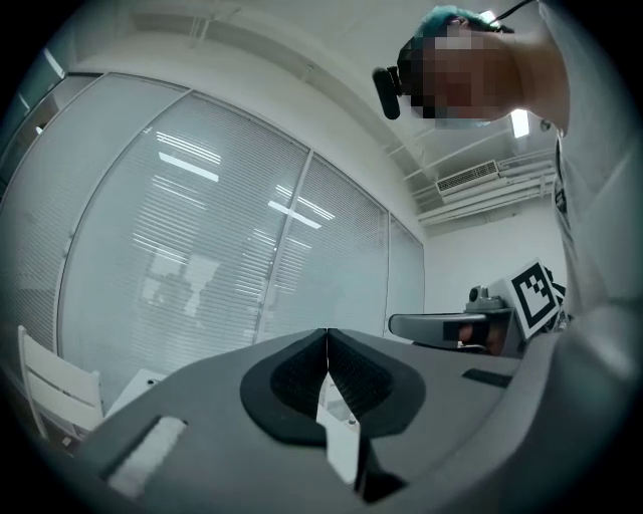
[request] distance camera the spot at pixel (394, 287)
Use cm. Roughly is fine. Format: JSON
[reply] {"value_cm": 148}
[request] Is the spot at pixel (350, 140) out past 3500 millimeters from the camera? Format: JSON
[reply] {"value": false}
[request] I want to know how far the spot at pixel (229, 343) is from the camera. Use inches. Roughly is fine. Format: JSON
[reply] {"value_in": 24}
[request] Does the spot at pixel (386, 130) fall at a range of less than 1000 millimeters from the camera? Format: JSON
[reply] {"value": false}
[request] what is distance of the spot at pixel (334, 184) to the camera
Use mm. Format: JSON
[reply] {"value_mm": 1206}
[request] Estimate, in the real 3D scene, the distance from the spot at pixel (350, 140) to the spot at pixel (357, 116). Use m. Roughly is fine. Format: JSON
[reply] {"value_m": 0.59}
